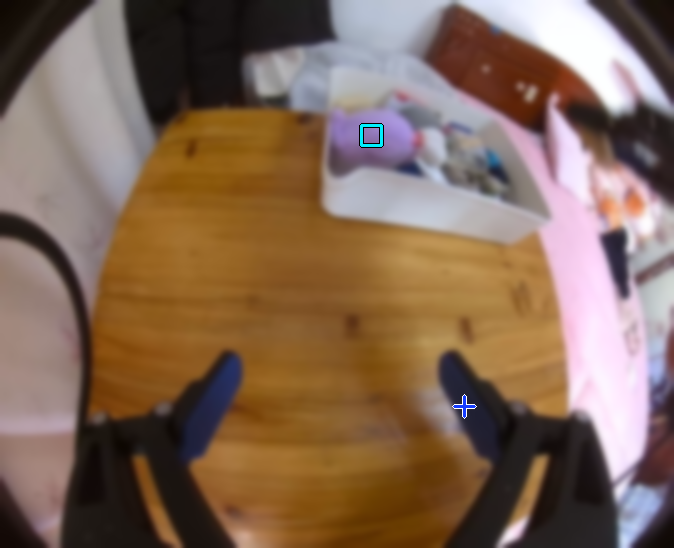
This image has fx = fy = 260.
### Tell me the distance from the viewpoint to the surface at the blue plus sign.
Around 85 mm

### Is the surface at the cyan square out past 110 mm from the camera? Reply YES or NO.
YES

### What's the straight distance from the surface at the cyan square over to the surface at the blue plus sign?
Around 229 mm

